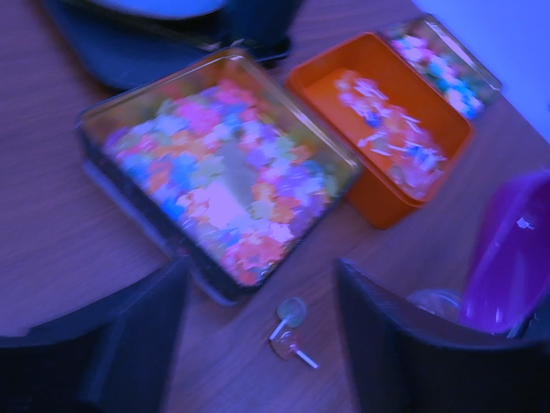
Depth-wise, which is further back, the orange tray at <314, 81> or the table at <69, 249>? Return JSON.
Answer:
{"estimate": "orange tray"}
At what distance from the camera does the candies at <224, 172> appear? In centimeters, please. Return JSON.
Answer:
{"estimate_cm": 29.8}
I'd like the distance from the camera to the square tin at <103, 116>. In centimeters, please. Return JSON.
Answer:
{"estimate_cm": 24.3}
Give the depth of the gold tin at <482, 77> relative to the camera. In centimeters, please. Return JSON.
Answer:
{"estimate_cm": 52.4}
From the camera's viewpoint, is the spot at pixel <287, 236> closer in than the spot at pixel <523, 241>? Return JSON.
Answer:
{"estimate": false}
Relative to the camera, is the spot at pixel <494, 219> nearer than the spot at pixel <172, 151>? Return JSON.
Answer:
{"estimate": true}
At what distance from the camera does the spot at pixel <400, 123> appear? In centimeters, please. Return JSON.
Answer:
{"estimate_cm": 43.1}
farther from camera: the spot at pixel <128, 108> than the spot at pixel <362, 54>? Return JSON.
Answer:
{"estimate": false}
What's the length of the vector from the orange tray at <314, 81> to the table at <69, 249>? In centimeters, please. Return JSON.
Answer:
{"estimate_cm": 32.1}
